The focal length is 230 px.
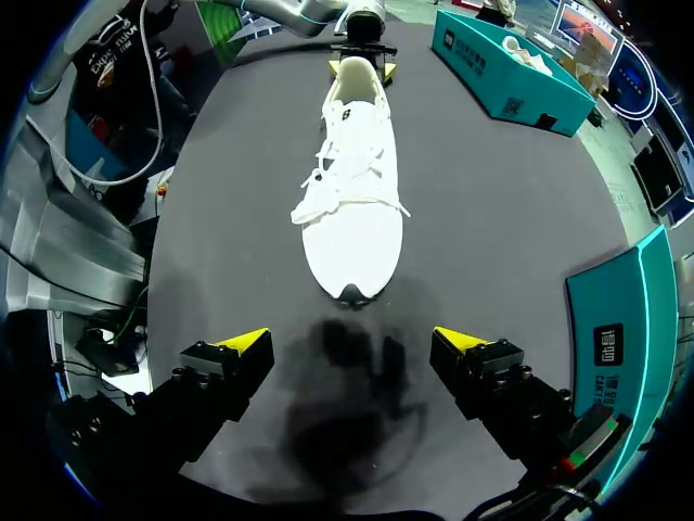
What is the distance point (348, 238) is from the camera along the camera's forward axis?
192mm

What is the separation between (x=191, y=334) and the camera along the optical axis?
0.230 metres

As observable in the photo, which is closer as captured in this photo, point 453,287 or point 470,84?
point 453,287

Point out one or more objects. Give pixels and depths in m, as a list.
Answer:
- small dark logo (346, 114): 0.217 m

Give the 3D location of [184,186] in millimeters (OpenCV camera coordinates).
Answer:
(-289, -110, 312)

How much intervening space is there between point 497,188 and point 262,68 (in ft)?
2.020

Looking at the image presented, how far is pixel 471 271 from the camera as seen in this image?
242 mm

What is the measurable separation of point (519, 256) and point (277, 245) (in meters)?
0.311

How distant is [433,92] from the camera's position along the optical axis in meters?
0.358

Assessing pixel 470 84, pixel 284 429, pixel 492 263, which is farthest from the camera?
pixel 470 84

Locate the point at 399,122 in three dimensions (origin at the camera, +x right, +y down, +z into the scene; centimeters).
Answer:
(7.8, -20.6, 32.7)

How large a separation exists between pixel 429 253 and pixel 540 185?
10.07 inches

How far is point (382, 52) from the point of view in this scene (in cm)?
33.7

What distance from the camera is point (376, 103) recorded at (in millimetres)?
217

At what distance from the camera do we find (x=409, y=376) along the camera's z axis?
20.9 cm

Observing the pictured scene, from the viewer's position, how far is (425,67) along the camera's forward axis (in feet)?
1.309

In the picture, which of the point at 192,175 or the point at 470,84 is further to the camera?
the point at 470,84

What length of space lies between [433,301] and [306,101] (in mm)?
393
